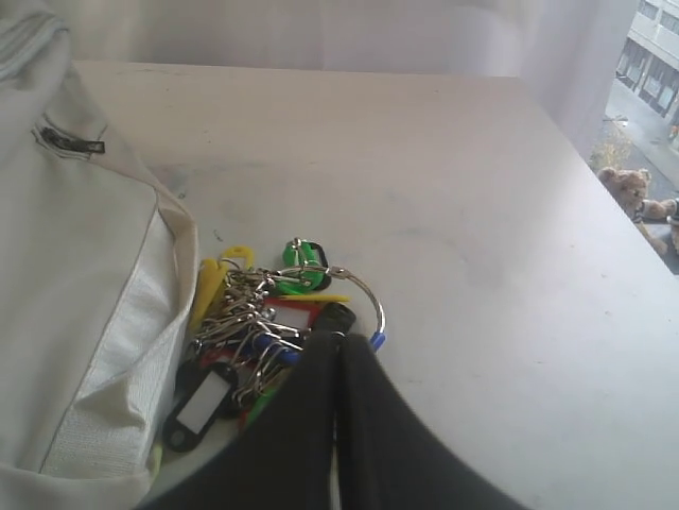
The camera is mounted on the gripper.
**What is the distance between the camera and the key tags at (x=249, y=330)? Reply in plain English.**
The distance from the camera to the key tags at (x=249, y=330) comes out to 31.5 cm.

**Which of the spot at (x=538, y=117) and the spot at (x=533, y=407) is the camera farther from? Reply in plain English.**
Depth comparison of the spot at (x=538, y=117) and the spot at (x=533, y=407): the farther is the spot at (x=538, y=117).

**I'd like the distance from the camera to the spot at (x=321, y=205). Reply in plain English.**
The estimated depth of the spot at (x=321, y=205) from the camera is 45.0 cm.

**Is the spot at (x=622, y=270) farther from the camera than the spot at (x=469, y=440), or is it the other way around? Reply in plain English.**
For the spot at (x=622, y=270) versus the spot at (x=469, y=440), the deeper object is the spot at (x=622, y=270).

